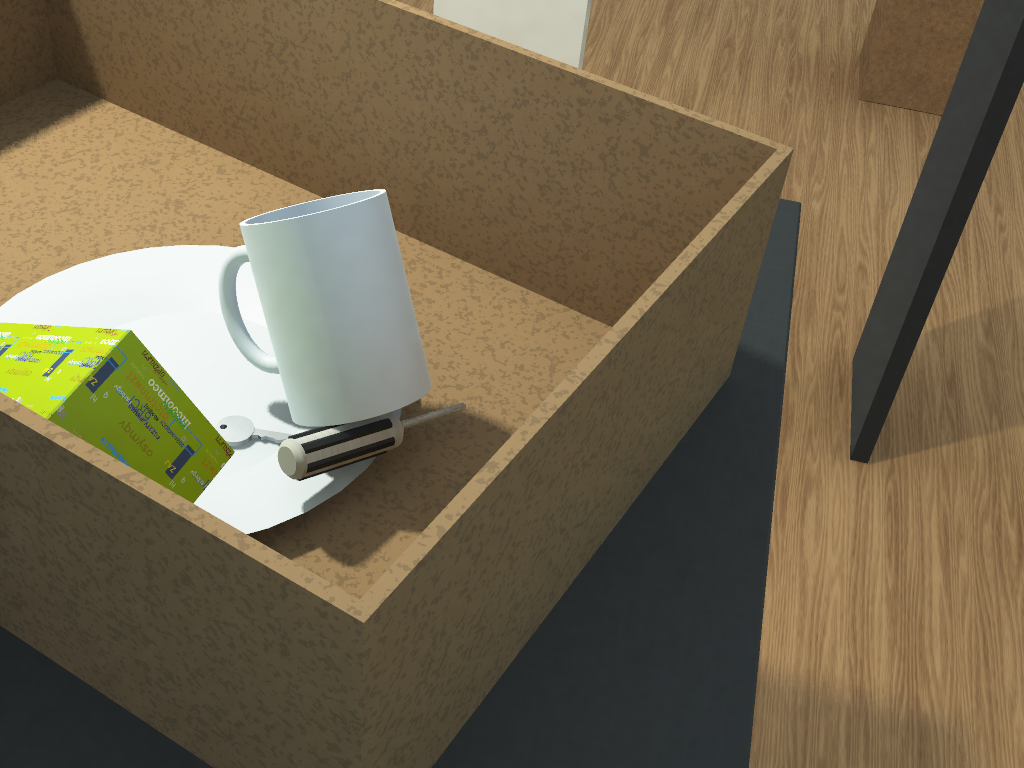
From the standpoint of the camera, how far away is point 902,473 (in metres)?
2.069

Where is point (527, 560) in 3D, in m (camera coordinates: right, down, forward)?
(0.007, 0.081, 0.566)

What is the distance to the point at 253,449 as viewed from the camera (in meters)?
0.702

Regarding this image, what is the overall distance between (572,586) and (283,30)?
431mm

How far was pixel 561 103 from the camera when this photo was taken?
746 millimetres

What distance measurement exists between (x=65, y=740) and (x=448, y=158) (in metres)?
0.434

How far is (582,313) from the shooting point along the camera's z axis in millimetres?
830

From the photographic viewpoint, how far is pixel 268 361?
2.316 feet

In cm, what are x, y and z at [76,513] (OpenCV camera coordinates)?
(-17.4, 5.2, 49.3)

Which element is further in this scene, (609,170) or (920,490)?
(920,490)

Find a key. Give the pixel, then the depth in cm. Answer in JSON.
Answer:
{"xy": [245, 431], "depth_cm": 70.6}

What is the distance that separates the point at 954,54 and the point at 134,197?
98.89 inches

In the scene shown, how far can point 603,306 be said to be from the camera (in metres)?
0.817

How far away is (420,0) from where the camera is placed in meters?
3.231

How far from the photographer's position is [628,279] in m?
0.793

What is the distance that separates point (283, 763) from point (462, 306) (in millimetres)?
377

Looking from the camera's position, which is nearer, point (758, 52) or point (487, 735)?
point (487, 735)

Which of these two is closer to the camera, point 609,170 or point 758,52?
point 609,170
